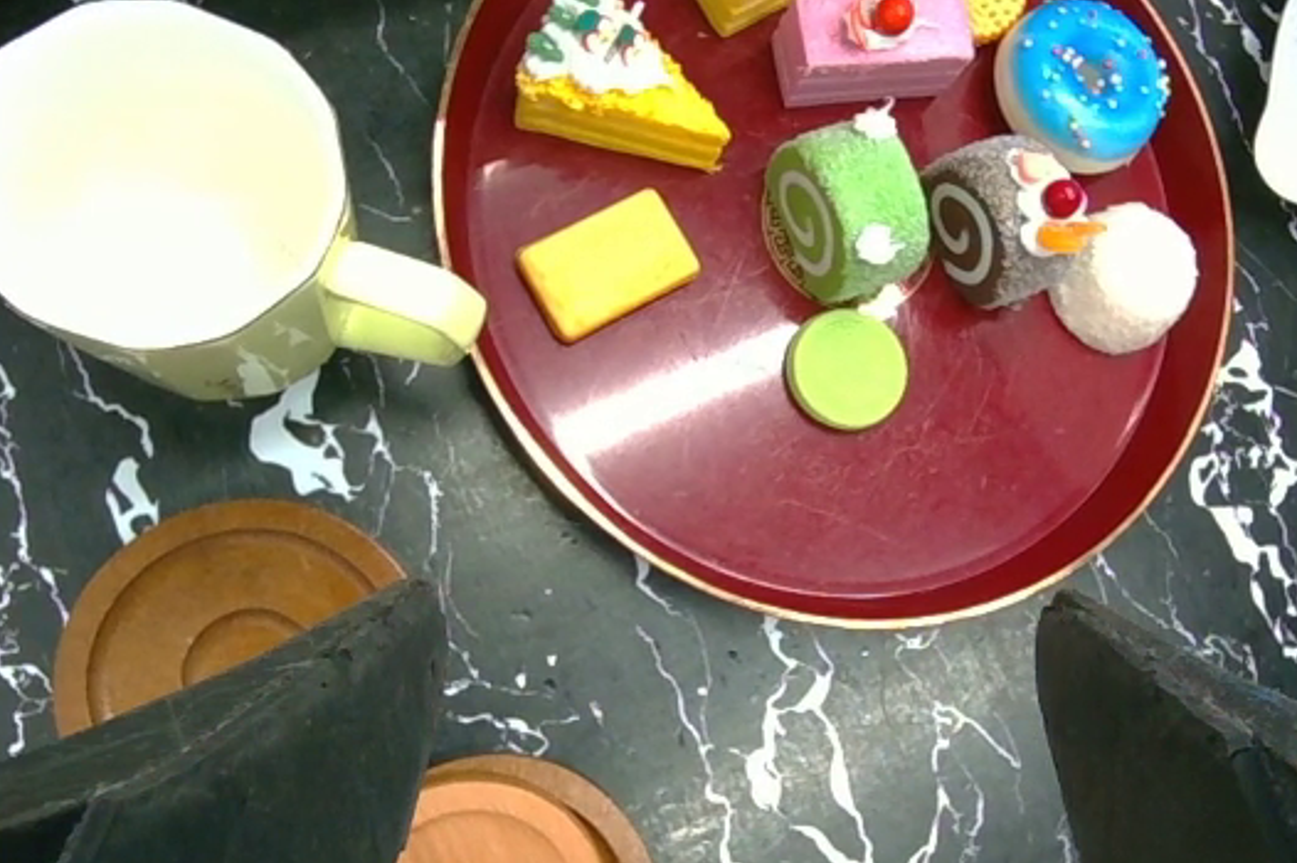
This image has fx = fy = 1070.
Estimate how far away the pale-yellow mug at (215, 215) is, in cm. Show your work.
Physical size ~ 7.7 cm
Opposite edges: (60, 336), (333, 124)
Apparent size = sqrt((333 - 60)**2 + (336 - 124)**2) = 346 px
Distance from the camera = focal length * physical size / apparent size = 1070 * 7.7 / 346 = 23.8 cm
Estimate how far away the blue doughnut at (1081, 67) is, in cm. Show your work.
Physical size ~ 6.6 cm
Opposite edges: (1019, 20), (1143, 144)
Apparent size = sqrt((1143 - 1019)**2 + (144 - 20)**2) = 175 px
Distance from the camera = focal length * physical size / apparent size = 1070 * 6.6 / 175 = 40.4 cm
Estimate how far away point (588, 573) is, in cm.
36.7
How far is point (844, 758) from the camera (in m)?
0.38
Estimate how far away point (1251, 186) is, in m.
0.46
